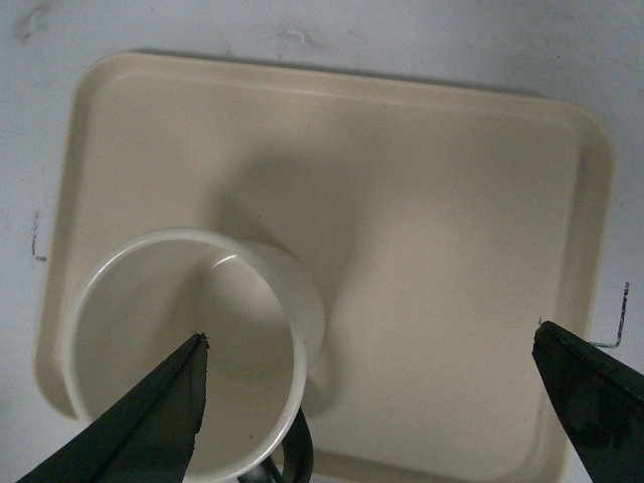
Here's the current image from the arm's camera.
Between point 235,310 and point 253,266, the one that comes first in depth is point 253,266.
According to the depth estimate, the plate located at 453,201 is 22.1cm from the camera.
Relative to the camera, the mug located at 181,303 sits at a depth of 23.5cm.
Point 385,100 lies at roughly 22.6cm from the camera.
